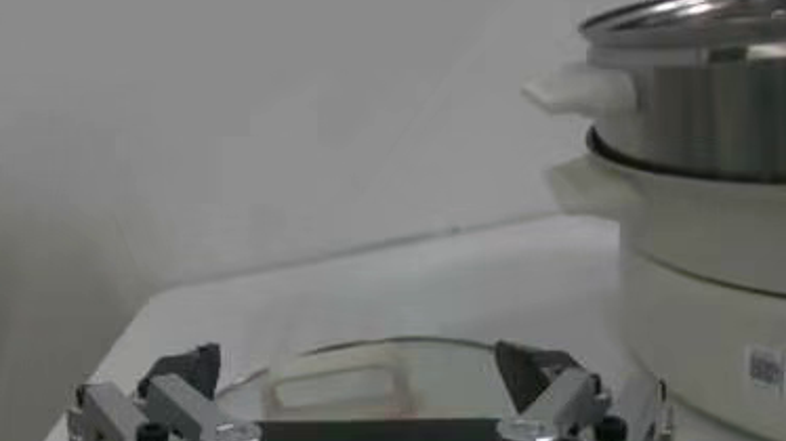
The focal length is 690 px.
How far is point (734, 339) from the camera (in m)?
0.34
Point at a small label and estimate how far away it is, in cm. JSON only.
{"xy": [768, 364], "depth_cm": 33.0}
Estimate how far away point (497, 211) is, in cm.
75.5
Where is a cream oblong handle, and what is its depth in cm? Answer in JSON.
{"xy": [591, 91], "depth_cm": 36.8}
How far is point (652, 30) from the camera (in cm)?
33.5
